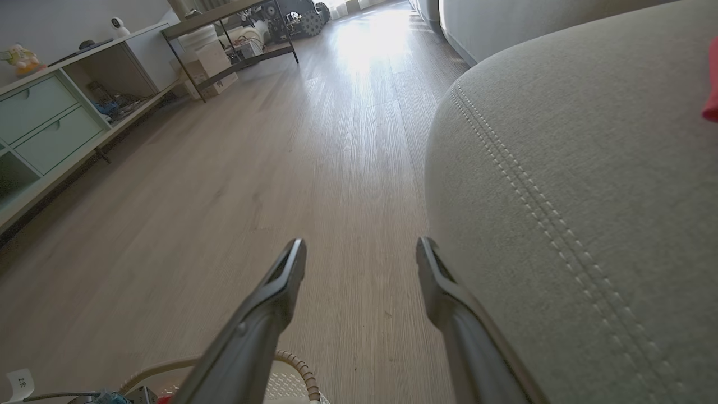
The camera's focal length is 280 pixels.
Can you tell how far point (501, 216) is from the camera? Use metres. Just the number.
0.167

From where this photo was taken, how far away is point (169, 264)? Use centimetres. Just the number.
74.5

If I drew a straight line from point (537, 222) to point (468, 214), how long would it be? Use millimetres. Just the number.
65

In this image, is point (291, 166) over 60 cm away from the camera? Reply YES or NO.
YES.

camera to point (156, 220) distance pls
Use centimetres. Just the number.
94.5

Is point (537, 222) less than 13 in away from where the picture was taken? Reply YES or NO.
YES.

